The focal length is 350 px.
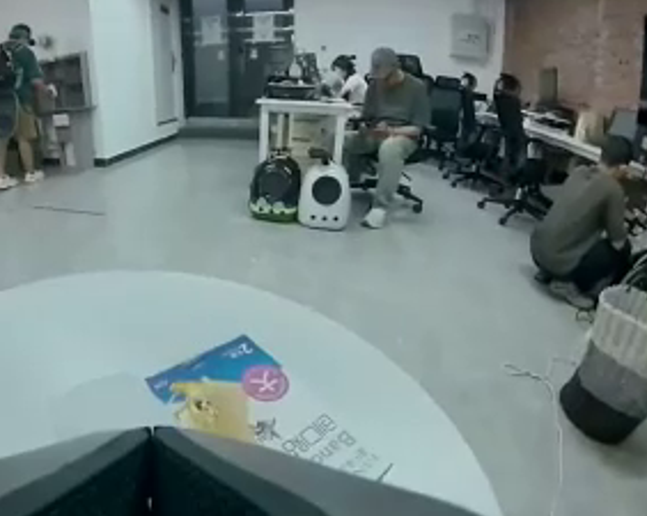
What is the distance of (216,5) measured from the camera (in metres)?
4.171

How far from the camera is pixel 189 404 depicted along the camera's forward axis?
0.201 metres

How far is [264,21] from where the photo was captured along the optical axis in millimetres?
4342

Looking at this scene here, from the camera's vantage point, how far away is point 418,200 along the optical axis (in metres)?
2.787

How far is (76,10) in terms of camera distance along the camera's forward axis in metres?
2.388

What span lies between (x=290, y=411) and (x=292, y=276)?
4.735 ft

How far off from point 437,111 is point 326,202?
2.998m

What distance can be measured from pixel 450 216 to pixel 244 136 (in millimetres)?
3231

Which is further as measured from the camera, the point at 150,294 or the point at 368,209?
the point at 368,209

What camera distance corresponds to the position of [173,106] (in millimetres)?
4451

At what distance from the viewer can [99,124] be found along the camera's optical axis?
2.915 meters

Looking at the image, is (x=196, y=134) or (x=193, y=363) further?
(x=196, y=134)

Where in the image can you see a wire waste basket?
(625, 354)

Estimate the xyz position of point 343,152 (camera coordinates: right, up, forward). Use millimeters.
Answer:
(159, 725, 2505)

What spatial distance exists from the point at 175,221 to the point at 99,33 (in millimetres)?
2509

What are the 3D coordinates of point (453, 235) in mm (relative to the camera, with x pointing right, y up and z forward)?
(867, 148, 2493)

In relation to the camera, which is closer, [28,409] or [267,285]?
[28,409]

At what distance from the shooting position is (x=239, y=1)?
418.6cm
